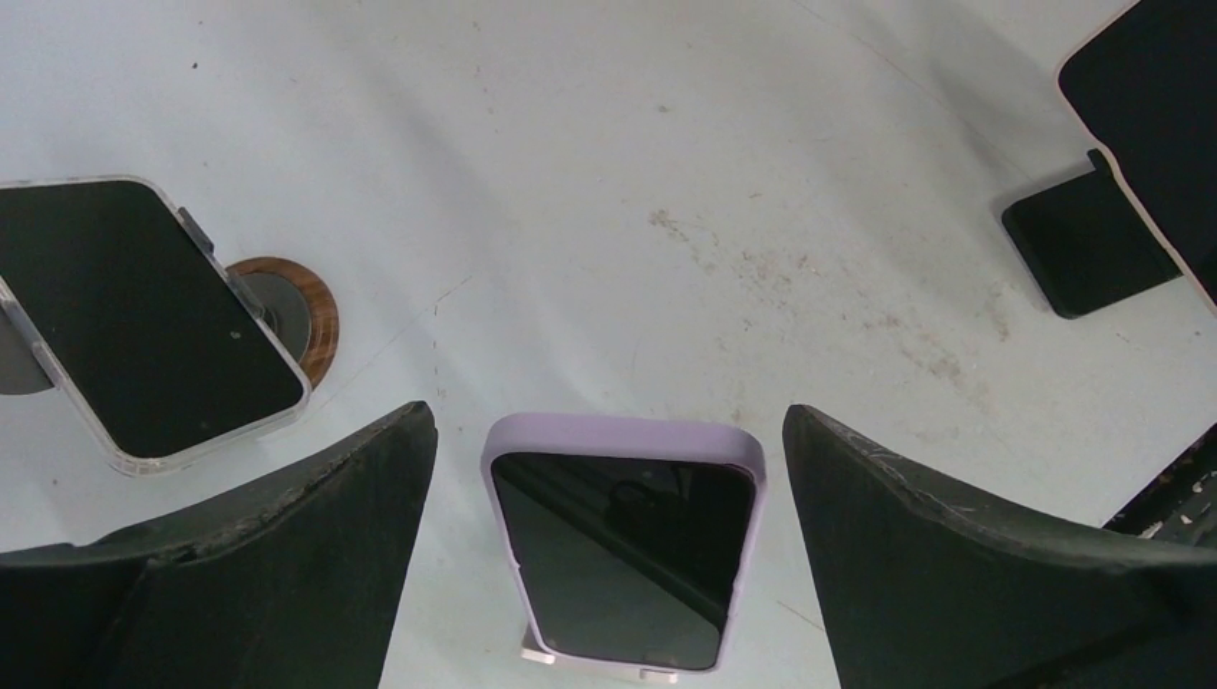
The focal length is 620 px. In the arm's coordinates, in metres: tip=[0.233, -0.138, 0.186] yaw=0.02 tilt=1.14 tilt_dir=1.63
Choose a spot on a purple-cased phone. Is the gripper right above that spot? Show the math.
Purple-cased phone: at (556, 434)
Going straight down, the gripper lands at: (603, 420)
Error right in the image ≈ -0.011 m
Error up in the image ≈ -0.004 m
Image right, in the arm's axes = (cos(yaw), sin(yaw)) = (cos(0.02), sin(0.02)) = (1.000, 0.020)
Image up, in the arm's axes = (-sin(yaw), cos(yaw)) = (-0.020, 1.000)
Move = error right × image right + error up × image up = -0.011 × (1.000, 0.020) + (-0.004) × (-0.020, 1.000) = (-0.011, -0.004) m
Goal = tip + move = (0.233, -0.138) + (-0.011, -0.004) = (0.222, -0.142) m
Distance to move = √((-0.011)² + (-0.004)²) = 0.012 m
Lined up (within 0.02 m)? 0.012 < 0.02, so yes
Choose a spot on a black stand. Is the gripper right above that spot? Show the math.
Black stand: at (1092, 251)
Going straight down, the gripper lands at: (603, 420)
Error right in the image ≈ 0.245 m
Error up in the image ≈ 0.108 m
Image right, in the arm's axes = (cos(yaw), sin(yaw)) = (cos(0.02), sin(0.02)) = (1.000, 0.020)
Image up, in the arm's axes = (-sin(yaw), cos(yaw)) = (-0.020, 1.000)
Move = error right × image right + error up × image up = 0.245 × (1.000, 0.020) + 0.108 × (-0.020, 1.000) = (0.243, 0.113) m
Goal = tip + move = (0.233, -0.138) + (0.243, 0.113) = (0.476, -0.025) m
Distance to move = √(0.243² + 0.113²) = 0.268 m
Lined up (within 0.02 m)? 0.268 ≥ 0.02, so no
